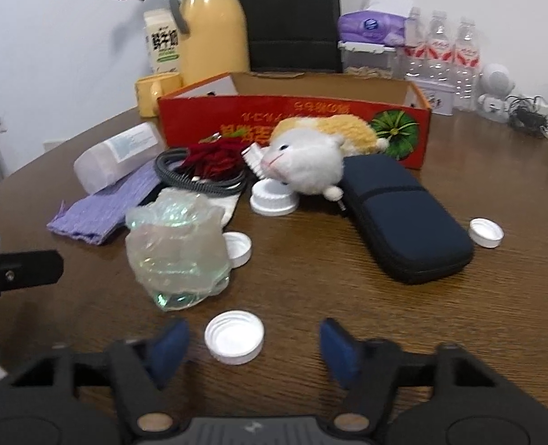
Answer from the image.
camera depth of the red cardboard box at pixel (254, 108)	35.9 centimetres.
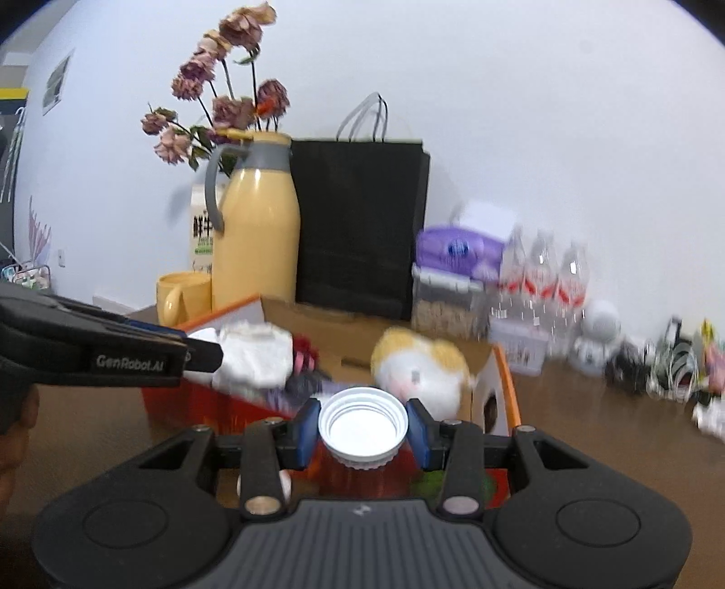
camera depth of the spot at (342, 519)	5.2 centimetres.
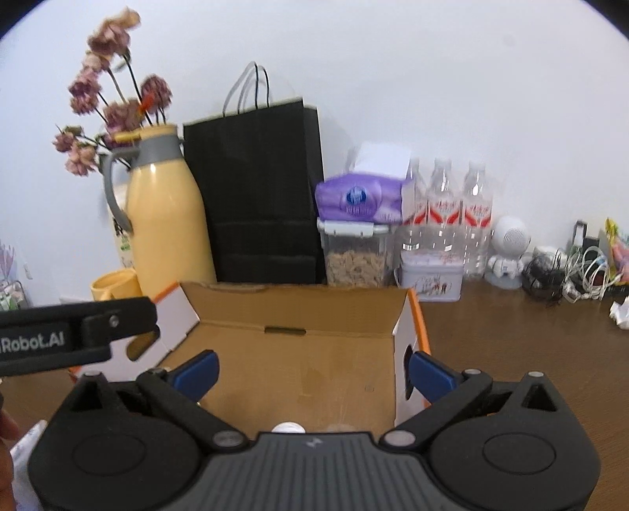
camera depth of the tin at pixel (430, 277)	43.4 centimetres.
